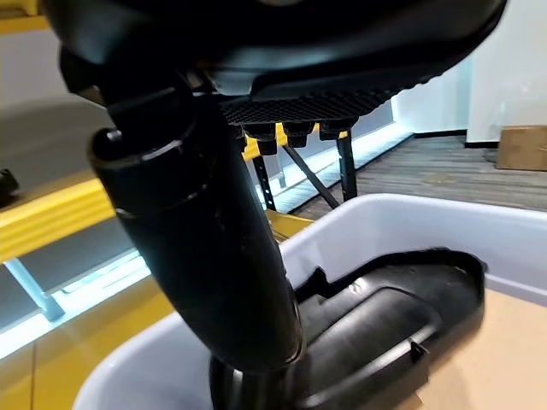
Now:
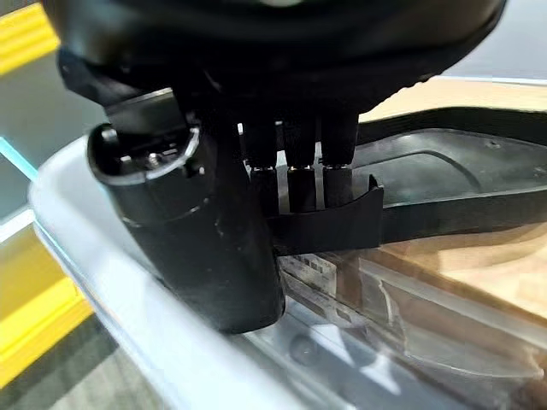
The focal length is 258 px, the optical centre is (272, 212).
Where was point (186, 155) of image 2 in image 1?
moved
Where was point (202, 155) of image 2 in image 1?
on the gripper
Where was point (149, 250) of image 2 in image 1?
on the gripper
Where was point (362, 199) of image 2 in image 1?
moved
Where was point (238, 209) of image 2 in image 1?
on the gripper
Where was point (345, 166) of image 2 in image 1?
moved
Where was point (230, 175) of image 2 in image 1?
on the gripper
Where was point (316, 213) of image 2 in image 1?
moved
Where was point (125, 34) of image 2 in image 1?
on the gripper
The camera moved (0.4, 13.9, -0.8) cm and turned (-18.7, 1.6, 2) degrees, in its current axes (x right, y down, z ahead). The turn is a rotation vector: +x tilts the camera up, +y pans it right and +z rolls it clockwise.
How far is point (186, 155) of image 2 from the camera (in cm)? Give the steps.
Same point in image 1: it moved, so can't triangulate
Depth by eye ≈ 4.9 cm
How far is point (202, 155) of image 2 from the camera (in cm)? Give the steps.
Same point in image 1: it moves with the camera, so can't triangulate
Depth by eye ≈ 5.2 cm
